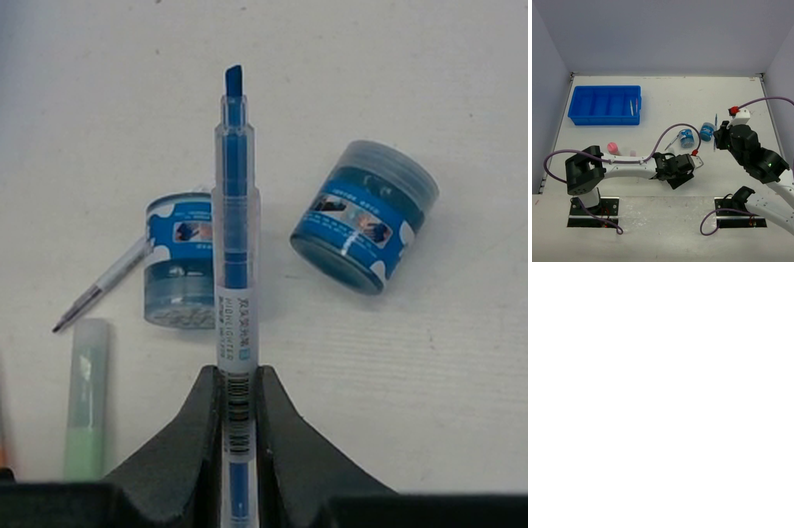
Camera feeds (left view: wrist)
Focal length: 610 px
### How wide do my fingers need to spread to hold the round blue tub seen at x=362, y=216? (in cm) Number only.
6.2

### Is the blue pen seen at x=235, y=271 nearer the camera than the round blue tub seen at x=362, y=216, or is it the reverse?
blue pen

